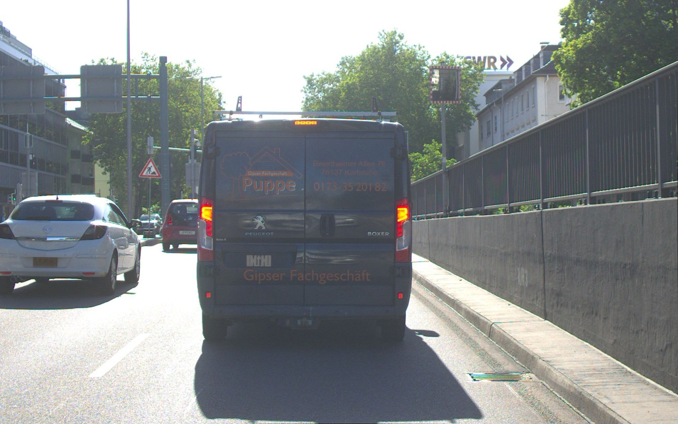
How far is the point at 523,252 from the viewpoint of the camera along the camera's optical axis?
556 inches

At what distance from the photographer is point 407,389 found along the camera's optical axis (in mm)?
9315

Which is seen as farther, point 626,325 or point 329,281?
point 329,281

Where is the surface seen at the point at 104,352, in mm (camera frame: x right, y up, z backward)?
(-2170, -1340, -11312)

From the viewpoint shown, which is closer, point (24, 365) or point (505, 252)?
point (24, 365)

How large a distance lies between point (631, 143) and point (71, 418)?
5.37m

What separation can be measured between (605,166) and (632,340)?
8.66 ft

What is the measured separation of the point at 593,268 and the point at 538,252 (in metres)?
2.56

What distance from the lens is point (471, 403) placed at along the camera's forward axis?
28.9 ft

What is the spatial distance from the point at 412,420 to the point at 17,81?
44571 mm

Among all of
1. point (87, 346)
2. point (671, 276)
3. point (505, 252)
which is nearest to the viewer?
point (671, 276)

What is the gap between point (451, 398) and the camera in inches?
353

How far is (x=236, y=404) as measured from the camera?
8675 millimetres

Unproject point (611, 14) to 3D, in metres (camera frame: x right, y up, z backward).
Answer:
(9.91, 6.92, -43.69)

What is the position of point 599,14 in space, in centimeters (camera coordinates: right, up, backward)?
(901, 658, -4156)

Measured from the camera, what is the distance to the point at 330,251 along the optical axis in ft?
36.0

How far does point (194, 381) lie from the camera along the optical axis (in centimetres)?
967

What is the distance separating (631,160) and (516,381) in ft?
7.35

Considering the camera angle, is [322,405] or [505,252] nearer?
[322,405]

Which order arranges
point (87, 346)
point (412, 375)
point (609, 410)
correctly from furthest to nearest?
point (87, 346)
point (412, 375)
point (609, 410)

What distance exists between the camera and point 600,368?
940 cm

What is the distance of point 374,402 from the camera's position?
29.0 ft

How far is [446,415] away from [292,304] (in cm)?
304
